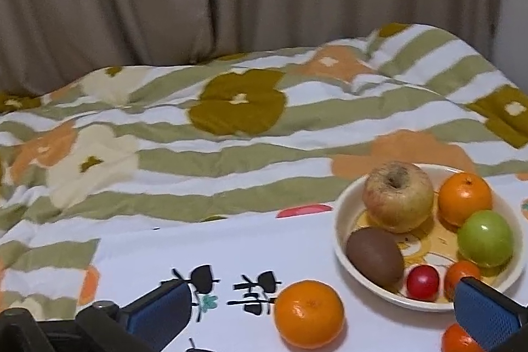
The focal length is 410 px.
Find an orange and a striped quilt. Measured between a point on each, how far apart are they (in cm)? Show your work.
Orange: at (307, 310), depth ≈ 31.4 cm
Striped quilt: at (21, 183), depth ≈ 81.2 cm
Gap in the image plane ≈ 73.8 cm
Depth gap = 81.2 − 31.4 = 49.8 cm
Distance = √(gap in the image plane² + depth gap²) = √(73.8² + 49.8²) = 89.0 cm
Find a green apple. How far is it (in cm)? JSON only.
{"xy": [484, 238], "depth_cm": 35.5}
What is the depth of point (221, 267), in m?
0.406
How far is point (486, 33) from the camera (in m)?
1.403
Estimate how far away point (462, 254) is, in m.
0.373
